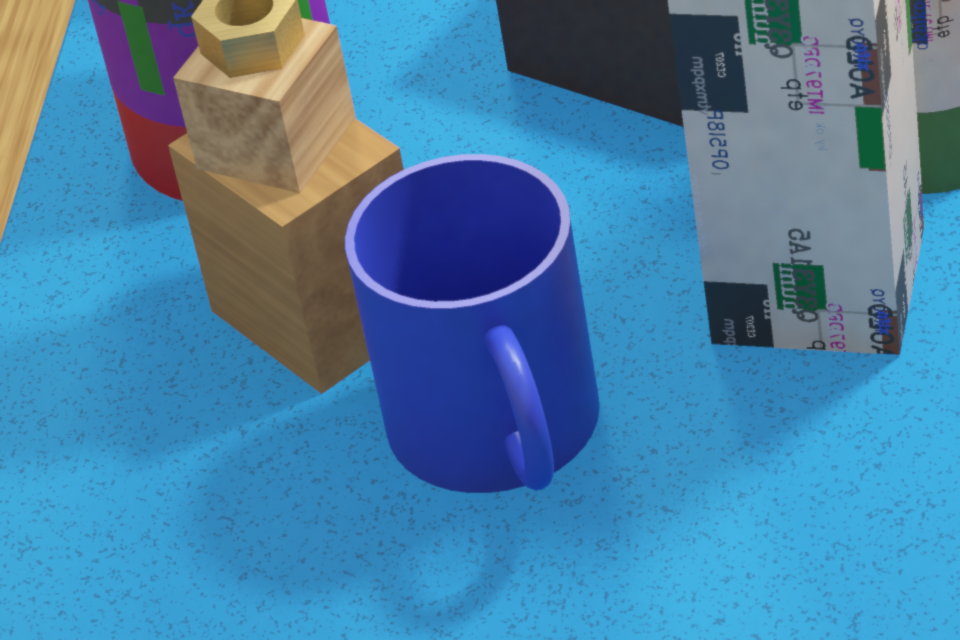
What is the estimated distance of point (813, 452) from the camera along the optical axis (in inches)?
47.68

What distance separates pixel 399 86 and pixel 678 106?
0.119 meters

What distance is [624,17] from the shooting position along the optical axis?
1.321m

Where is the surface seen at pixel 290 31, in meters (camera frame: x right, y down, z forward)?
(-0.065, -0.099, 1.204)

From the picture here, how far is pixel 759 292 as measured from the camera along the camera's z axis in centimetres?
123.2

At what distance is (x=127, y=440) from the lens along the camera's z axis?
1262 mm

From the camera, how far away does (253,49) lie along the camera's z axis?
3.925 ft

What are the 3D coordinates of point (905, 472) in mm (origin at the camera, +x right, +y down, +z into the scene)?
(146, 52, 1198)

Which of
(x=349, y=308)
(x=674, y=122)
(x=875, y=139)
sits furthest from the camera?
(x=674, y=122)

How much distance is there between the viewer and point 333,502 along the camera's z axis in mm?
1225

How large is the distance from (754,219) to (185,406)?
22.2 cm

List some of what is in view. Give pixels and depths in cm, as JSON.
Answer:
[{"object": "mug", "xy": [482, 357], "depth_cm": 117.3}]

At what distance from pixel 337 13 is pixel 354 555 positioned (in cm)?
30.2

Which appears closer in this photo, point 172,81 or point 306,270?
point 306,270

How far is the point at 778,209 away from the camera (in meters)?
1.202

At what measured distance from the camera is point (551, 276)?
3.835 feet

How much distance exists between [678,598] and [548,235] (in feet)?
0.451
